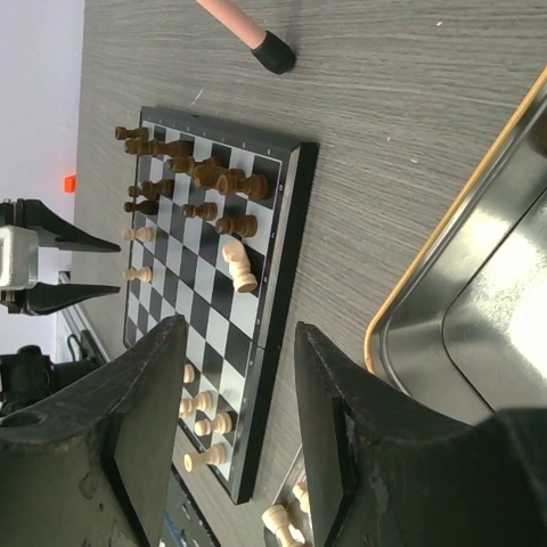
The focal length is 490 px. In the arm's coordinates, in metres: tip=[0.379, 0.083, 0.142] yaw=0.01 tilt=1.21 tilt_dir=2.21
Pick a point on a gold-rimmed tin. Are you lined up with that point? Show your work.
Gold-rimmed tin: at (445, 227)
Where the gripper would land if lowered vertically: (478, 310)
Error right in the picture ≈ 0.020 m (measured in the arm's xy plane; from this camera angle, the point appears left of the landing spot)
Error up in the picture ≈ 0.034 m
Picture right, in the arm's axes = (cos(yaw), sin(yaw)) = (cos(0.01), sin(0.01)) = (1.000, 0.010)
Picture up, in the arm's axes = (-sin(yaw), cos(yaw)) = (-0.010, 1.000)
Move = error right * picture right + error up * picture up = 0.020 * (1.000, 0.010) + 0.034 * (-0.010, 1.000) = (0.020, 0.034) m
Target = tip + move = (0.379, 0.083) + (0.020, 0.034) = (0.399, 0.117) m
Distance to move = sqrt(0.020^2 + 0.034^2) = 0.039 m
Lined up (within 0.02 m)? 0.039 >= 0.02, so no
